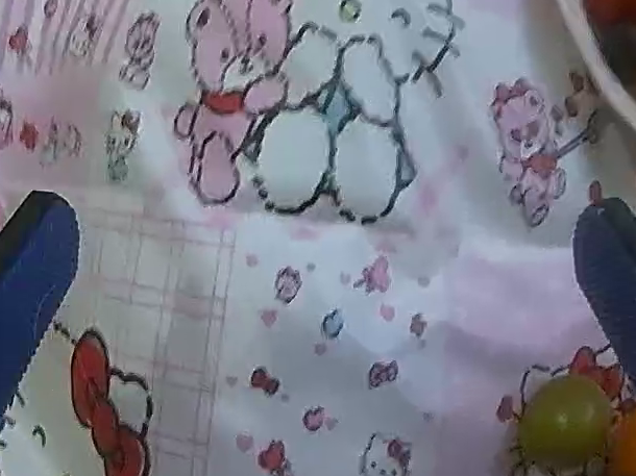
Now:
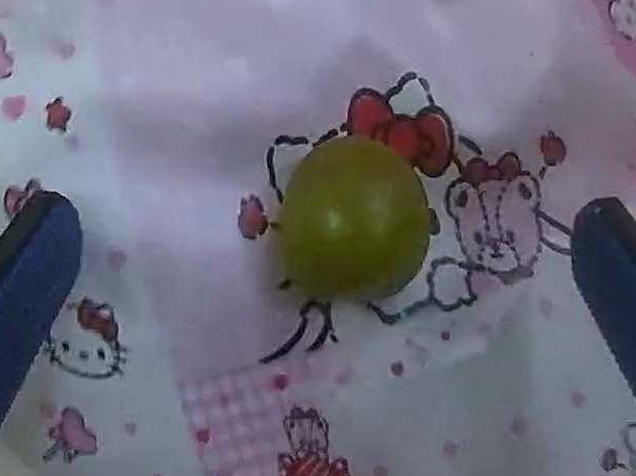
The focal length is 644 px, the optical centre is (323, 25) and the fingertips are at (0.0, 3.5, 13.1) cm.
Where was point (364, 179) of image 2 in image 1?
[585, 401]
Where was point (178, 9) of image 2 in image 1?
[497, 273]
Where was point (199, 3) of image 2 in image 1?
[509, 273]
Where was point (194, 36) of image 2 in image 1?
[501, 292]
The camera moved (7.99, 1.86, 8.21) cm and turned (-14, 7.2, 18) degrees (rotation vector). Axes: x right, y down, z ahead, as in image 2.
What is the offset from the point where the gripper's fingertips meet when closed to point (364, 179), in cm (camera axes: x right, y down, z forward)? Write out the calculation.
Same point in image 1: (585, 401)
Lens distortion: too large to triangulate
Estimated depth ~ 11.7 cm
Right of the camera = (x - centre x) * depth / focal length = (364 - 323) * 11.7 / 644 = 0.7 cm
Down from the camera = (y - centre y) * depth / focal length = (179 - 25) * 11.7 / 644 = 2.8 cm
From the fingertips = (right, down, depth) - fingertips = (0.7, 2.8, 11.7) - (0.0, 3.5, 13.1) = (0.7, -0.7, -1.4) cm
Would the fingertips close on that exact spot? yes
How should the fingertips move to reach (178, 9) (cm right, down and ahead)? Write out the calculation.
Same point in image 1: (497, 273)
Lens distortion: too large to triangulate
Estimated depth ~ 13.9 cm
Right of the camera = (x - centre x) * depth / focal length = (178 - 323) * 13.9 / 644 = -3.1 cm
Down from the camera = (y - centre y) * depth / focal length = (9 - 25) * 13.9 / 644 = -0.3 cm
From the fingertips = (right, down, depth) - fingertips = (-3.1, -0.3, 13.9) - (0.0, 3.5, 13.1) = (-3.1, -3.8, 0.8) cm
Would the fingertips close on that exact spot? no
